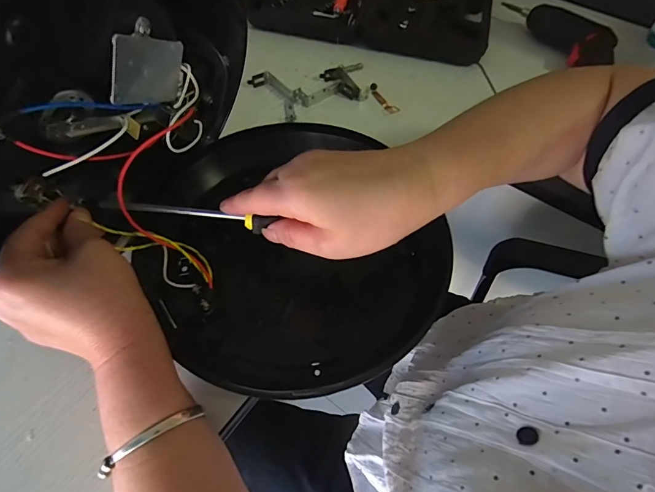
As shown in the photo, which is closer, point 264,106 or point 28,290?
point 28,290

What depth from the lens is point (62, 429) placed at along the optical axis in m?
0.28

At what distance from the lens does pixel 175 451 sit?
218mm

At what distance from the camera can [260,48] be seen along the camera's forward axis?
1.681ft

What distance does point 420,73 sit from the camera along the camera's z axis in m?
0.50

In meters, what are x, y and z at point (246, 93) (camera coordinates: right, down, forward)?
(-0.100, -0.191, 0.474)

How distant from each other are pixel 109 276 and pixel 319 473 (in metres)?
0.36

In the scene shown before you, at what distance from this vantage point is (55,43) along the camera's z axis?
20.1 cm

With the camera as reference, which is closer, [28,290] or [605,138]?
[28,290]

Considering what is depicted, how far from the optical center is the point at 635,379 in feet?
0.60

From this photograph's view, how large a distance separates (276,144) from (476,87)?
29.0 cm

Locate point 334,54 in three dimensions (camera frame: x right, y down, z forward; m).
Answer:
(0.010, -0.258, 0.511)

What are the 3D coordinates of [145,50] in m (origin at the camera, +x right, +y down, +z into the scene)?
(-0.119, -0.128, 0.249)

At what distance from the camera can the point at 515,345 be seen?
0.24m

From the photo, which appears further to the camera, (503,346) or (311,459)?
(311,459)

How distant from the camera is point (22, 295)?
213mm

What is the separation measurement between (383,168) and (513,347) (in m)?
0.14

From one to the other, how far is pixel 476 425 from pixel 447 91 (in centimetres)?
40.7

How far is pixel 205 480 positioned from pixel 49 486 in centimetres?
12.4

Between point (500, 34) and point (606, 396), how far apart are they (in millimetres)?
553

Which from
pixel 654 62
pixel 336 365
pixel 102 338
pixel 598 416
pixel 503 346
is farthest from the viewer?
pixel 654 62

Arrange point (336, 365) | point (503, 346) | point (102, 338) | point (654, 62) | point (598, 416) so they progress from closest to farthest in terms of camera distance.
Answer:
point (598, 416) < point (102, 338) < point (503, 346) < point (336, 365) < point (654, 62)

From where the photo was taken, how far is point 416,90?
1.583 ft
